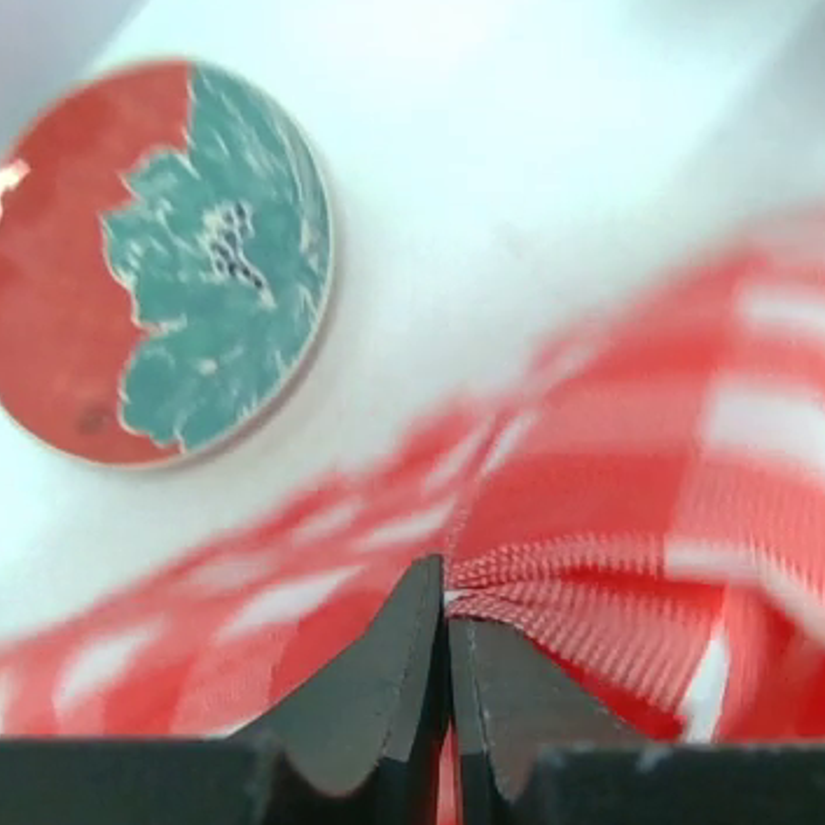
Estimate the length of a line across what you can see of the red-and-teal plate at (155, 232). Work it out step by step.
Physical span ≈ 21.2 cm
Edge pixels: (151, 64), (151, 463)
Span in pixels = 463 − 64 = 399 px
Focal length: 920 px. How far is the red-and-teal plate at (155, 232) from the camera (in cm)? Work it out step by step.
Distance = focal length × physical span ÷ span in pixels = 920 × 21.2 ÷ 399 = 48.9 cm
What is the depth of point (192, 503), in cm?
47.7
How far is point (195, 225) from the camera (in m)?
0.483
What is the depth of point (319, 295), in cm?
44.5
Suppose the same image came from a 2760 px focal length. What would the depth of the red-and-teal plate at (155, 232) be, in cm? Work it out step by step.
Distance = focal length × physical span ÷ span in pixels = 2760 × 21.2 ÷ 399 = 146.6 cm
